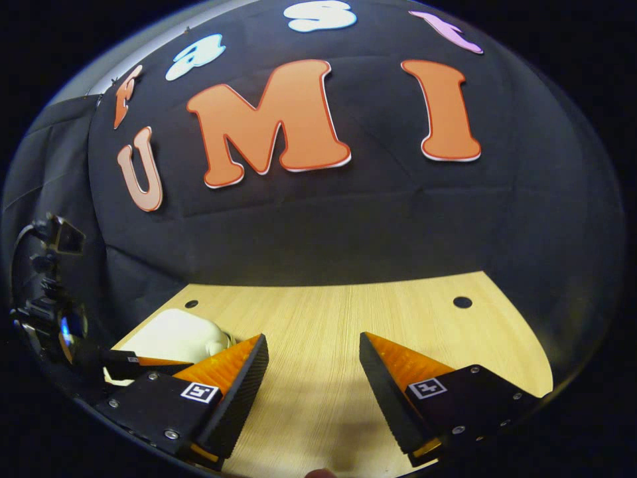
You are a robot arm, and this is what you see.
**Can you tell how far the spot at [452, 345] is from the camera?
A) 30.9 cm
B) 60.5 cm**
A) 30.9 cm

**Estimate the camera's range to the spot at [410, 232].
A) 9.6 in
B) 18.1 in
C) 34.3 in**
B) 18.1 in

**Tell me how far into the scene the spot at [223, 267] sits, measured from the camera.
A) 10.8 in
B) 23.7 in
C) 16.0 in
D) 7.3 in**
B) 23.7 in

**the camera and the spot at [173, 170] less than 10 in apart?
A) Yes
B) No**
B) No

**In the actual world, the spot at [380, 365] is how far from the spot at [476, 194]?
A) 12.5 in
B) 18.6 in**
B) 18.6 in

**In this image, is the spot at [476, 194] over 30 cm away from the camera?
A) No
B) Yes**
B) Yes

